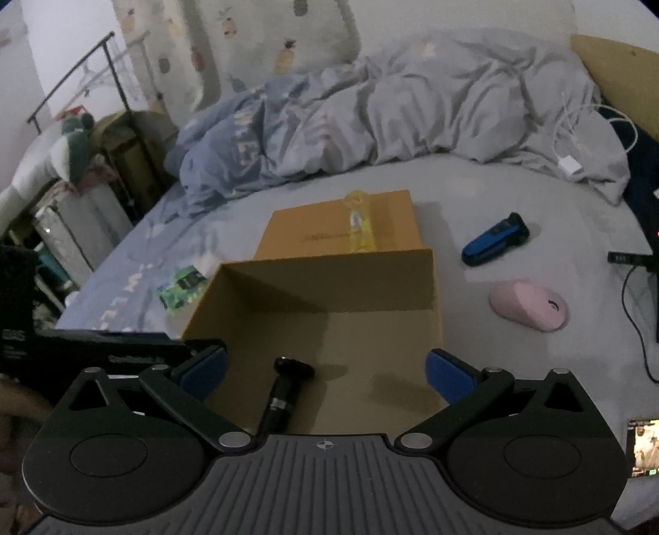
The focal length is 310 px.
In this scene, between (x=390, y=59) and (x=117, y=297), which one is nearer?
(x=117, y=297)

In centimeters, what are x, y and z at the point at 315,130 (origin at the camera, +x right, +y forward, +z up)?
(-2.9, 77.2, 39.4)

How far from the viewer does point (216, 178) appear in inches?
33.22

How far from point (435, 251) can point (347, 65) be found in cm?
93.9

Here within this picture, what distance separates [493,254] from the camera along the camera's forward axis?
0.45m

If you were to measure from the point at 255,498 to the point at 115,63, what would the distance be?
1895 millimetres

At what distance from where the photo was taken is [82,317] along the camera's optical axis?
63.9 centimetres

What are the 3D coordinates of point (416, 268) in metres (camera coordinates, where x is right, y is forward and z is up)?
(0.105, 0.354, 0.010)

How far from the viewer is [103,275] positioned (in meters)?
0.79

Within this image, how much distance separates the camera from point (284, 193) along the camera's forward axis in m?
0.81

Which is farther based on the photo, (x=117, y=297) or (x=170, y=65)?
(x=170, y=65)

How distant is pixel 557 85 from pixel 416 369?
935 mm

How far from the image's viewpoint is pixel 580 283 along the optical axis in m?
0.35

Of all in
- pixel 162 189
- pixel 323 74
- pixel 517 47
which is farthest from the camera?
pixel 162 189

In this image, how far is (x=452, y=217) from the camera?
556 mm

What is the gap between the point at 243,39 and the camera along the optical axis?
101.7 centimetres

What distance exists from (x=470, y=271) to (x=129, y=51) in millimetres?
1797

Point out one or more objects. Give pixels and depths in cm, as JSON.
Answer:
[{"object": "bed", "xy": [473, 205], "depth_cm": 56.6}, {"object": "pink mouse", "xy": [529, 303], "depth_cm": 33.4}, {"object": "blue shaver", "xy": [494, 238], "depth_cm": 44.2}]
